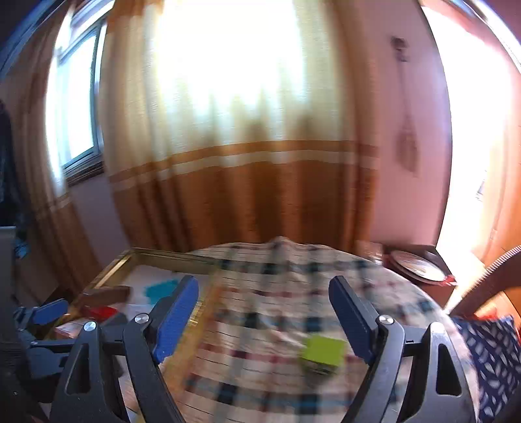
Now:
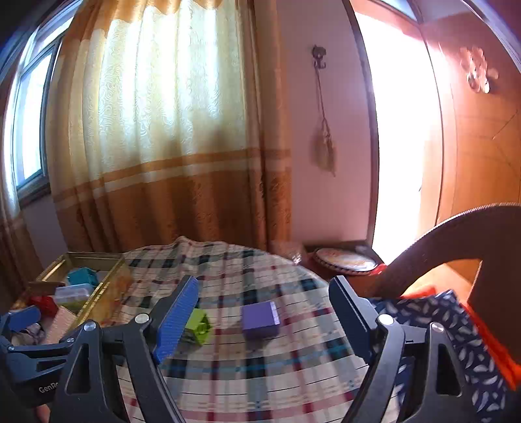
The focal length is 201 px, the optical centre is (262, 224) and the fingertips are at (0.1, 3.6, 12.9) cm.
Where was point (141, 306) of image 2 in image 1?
[245, 325]
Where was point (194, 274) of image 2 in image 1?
[305, 287]
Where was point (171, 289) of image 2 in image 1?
[281, 304]
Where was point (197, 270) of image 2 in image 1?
[309, 282]
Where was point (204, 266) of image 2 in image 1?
[318, 276]
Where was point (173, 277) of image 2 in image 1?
[280, 287]
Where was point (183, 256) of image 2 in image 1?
[288, 262]
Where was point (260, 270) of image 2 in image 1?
[379, 286]
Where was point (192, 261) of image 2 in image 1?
[299, 269]
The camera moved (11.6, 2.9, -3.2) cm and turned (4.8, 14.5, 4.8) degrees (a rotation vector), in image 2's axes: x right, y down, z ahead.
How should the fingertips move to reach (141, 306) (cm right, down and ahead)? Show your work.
In image 1: (245, 325)
Lens distortion: too large to triangulate
Depth ≈ 24.4 cm
Right of the camera ≈ -18.4 cm
Down from the camera ≈ 12.4 cm
Offset = (right, down, depth) - fingertips = (-18.4, 12.4, 24.4) - (0.1, 3.6, 12.9) = (-18.5, 8.8, 11.5) cm
Is that point where the fingertips would close? no
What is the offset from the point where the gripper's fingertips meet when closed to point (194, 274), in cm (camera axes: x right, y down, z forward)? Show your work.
In image 1: (305, 287)
Lens distortion: too large to triangulate
Depth ≈ 31.3 cm
Right of the camera ≈ -11.4 cm
Down from the camera ≈ 8.4 cm
Offset = (right, down, depth) - fingertips = (-11.4, 8.4, 31.3) - (0.1, 3.6, 12.9) = (-11.5, 4.8, 18.4) cm
Is that point where the fingertips would close? no
